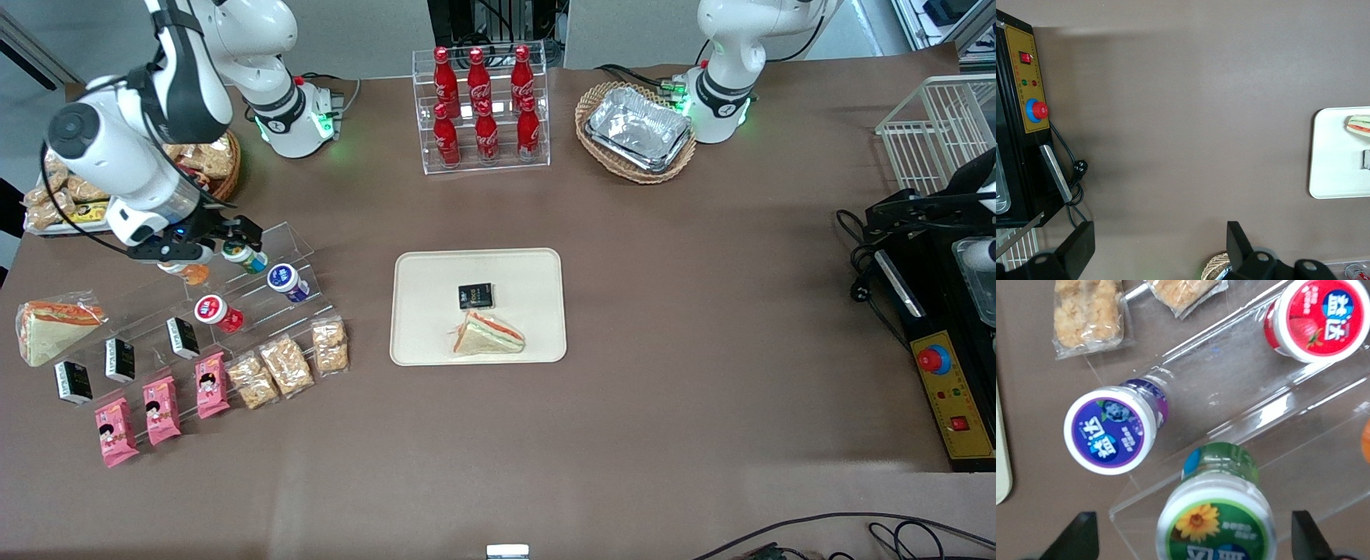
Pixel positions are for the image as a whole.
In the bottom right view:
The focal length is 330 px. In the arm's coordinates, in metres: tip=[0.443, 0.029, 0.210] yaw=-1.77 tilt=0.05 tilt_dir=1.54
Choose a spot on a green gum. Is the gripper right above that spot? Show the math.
Green gum: at (1216, 533)
Going straight down, the gripper lands at: (1197, 514)
Gap right in the picture ≈ 0.009 m
Gap up in the picture ≈ -0.004 m
Picture right, in the arm's axes = (cos(yaw), sin(yaw)) = (cos(-1.77), sin(-1.77)) = (-0.198, -0.980)
Picture up, in the arm's axes = (-sin(yaw), cos(yaw)) = (0.980, -0.198)
Move = gap right * picture right + gap up * picture up = 0.009 * (-0.198, -0.980) + (-0.004) * (0.980, -0.198) = (-0.006, -0.008) m
New position = tip + move = (0.443, 0.029) + (-0.006, -0.008) = (0.437, 0.021) m
Distance to move = sqrt((-0.006)^2 + (-0.008)^2) = 0.010 m
Lined up (within 0.02 m)? 0.010 < 0.02, so yes
